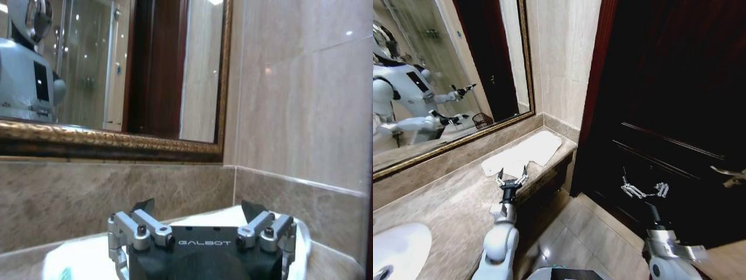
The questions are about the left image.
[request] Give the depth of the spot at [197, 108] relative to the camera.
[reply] About 871 mm.
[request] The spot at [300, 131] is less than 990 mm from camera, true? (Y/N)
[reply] Y.
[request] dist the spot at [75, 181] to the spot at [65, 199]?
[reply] About 28 mm.
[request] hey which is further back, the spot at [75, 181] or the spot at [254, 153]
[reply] The spot at [254, 153].
